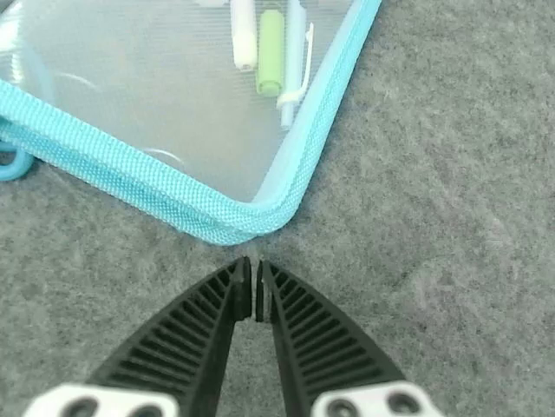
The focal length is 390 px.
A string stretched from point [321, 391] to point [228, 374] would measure 8 cm.
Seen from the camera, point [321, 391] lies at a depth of 8 cm.
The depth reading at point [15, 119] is 12 cm.
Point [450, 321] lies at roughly 17 cm from the camera.
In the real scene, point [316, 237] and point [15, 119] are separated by 12 cm, point to point.
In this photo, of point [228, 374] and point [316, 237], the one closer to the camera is point [228, 374].
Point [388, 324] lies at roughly 17 cm from the camera.
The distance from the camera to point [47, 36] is 17 cm.
